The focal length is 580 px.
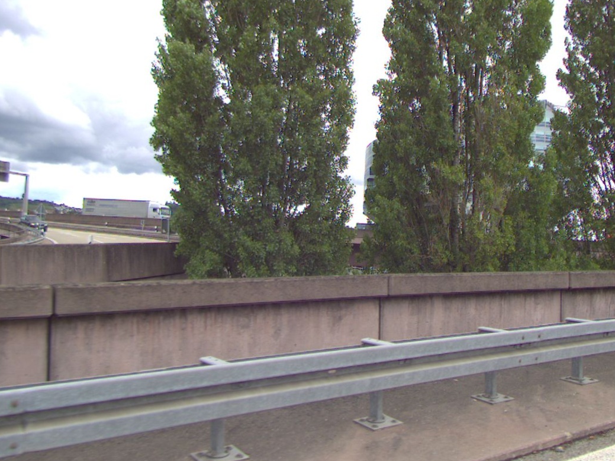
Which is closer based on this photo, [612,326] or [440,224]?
[612,326]

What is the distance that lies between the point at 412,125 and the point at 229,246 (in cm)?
783

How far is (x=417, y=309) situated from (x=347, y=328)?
2.99 ft

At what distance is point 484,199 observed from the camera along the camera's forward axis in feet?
62.2

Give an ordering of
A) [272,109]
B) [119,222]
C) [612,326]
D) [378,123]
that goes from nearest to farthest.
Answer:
[612,326] < [272,109] < [378,123] < [119,222]

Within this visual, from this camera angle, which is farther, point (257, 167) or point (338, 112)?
point (338, 112)

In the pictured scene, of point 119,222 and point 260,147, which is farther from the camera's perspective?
point 119,222

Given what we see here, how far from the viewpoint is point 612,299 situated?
797 centimetres

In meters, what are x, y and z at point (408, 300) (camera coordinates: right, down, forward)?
(1.03, 0.69, 5.92)

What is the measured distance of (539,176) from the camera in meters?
20.2

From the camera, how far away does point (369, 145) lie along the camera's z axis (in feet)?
75.9

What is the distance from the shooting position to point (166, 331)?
446cm

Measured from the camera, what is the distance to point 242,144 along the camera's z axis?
15183 millimetres

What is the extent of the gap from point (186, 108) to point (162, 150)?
1.34 meters

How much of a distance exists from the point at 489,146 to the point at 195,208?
10.1 metres

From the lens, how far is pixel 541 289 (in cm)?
711

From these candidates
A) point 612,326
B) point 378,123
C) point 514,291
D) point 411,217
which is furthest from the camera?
point 411,217

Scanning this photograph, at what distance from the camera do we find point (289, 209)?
1854 centimetres

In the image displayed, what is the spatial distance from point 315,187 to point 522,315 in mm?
11324

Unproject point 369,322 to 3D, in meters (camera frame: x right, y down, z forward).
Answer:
(0.60, 0.86, 5.64)

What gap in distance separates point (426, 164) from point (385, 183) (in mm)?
1738

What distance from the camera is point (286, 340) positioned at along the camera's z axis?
5.13 m

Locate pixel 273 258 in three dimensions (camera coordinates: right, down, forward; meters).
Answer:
(-0.87, 0.69, 14.94)
